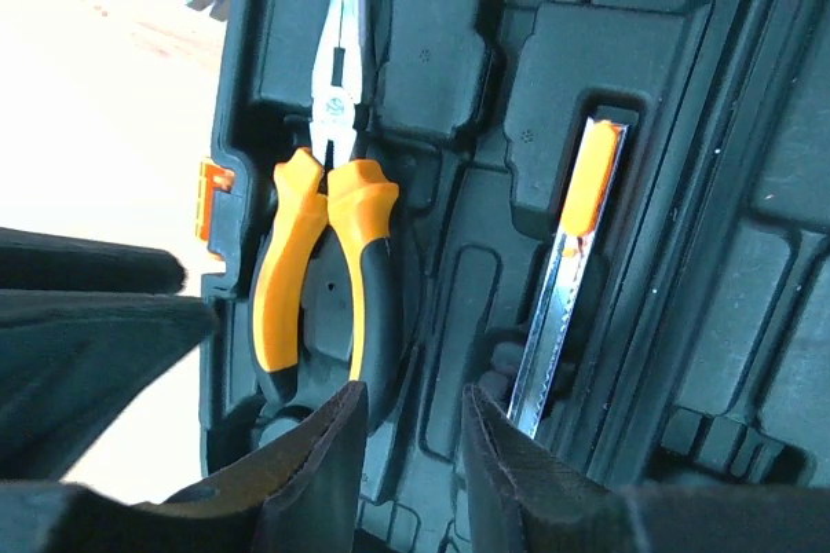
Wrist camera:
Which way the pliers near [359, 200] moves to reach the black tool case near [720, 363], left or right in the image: right.
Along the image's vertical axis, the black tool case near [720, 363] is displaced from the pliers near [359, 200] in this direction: down.
